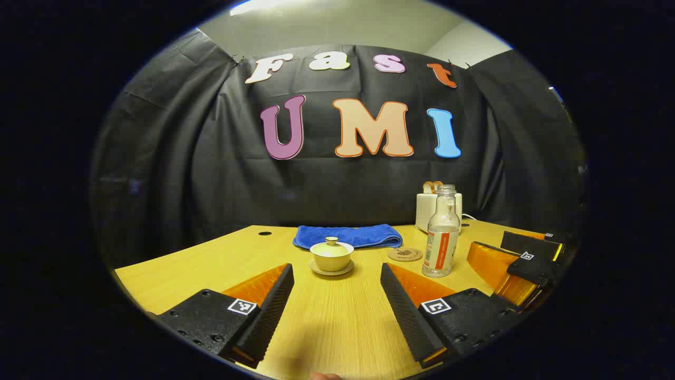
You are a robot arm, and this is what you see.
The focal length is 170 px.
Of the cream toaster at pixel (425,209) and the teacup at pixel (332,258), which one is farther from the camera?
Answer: The cream toaster.
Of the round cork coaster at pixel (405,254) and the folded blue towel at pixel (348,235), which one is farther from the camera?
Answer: The folded blue towel.
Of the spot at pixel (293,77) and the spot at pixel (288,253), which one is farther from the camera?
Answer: The spot at pixel (293,77).
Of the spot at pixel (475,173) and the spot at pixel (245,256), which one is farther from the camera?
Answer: The spot at pixel (475,173).
